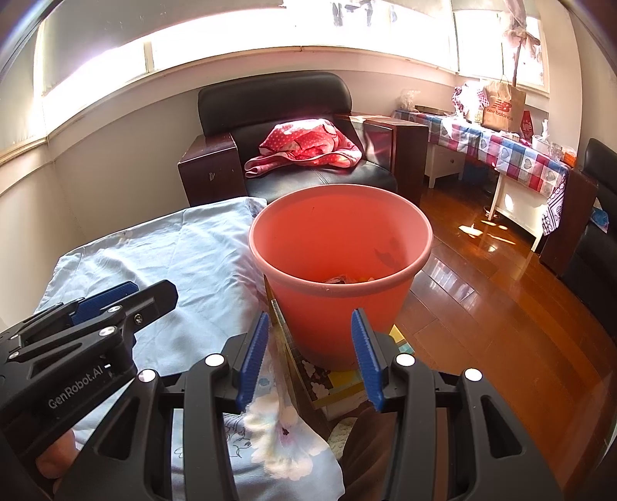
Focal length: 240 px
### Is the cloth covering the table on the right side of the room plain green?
No, the cloth on that table has a checkered pattern that includes red, white and blue.

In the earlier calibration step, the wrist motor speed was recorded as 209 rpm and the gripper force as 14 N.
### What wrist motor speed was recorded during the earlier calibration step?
209 rpm

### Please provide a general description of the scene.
The photo shows an indoor room with a curved wall, a band of bright windows and a glossy wooden floor. A black gripper with blue-tipped fingers is in the foreground, near a large round container and a surface draped in pale blue floral fabric. Dark seating and a cluttered table with a checkered cloth are visible farther back.

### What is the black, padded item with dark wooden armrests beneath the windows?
It is an armchair.

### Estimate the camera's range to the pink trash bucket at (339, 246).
16.7 inches

